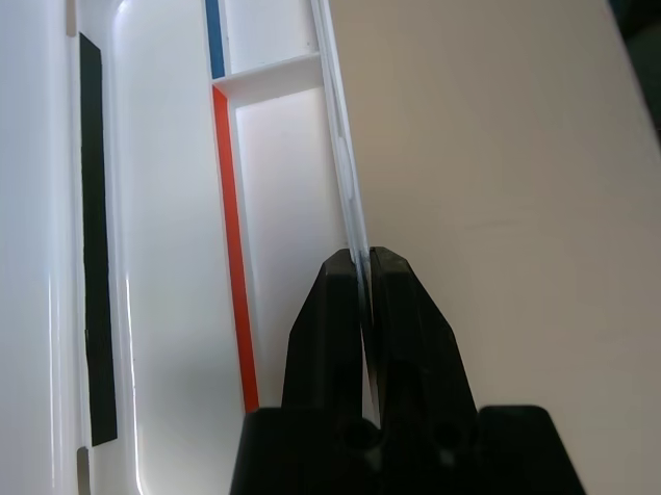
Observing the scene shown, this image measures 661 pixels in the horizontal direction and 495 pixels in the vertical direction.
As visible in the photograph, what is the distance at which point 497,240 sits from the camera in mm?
137

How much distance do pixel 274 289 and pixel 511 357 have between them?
0.077 m

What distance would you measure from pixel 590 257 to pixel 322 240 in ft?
0.283

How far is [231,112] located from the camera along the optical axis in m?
0.149

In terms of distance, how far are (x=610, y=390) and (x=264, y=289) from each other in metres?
0.108

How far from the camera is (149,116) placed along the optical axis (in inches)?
5.87

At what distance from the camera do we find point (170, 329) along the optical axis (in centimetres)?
13.5

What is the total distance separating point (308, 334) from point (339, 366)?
1.1 centimetres

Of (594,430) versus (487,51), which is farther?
(487,51)

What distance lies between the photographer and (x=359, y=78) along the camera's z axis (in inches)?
6.20

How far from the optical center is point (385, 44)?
0.528ft

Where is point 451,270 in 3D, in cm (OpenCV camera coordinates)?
(4.0, 0.8, 13.6)

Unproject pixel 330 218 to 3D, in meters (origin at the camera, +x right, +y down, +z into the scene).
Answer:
(0.000, -0.009, 0.135)

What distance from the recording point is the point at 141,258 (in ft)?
0.461

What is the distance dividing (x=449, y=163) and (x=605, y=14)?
3.28 inches

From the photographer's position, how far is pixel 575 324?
0.126 m

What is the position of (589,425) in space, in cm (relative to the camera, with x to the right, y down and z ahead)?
(7.6, 5.2, 11.8)

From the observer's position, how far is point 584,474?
115 millimetres

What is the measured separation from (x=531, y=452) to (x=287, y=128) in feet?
0.395
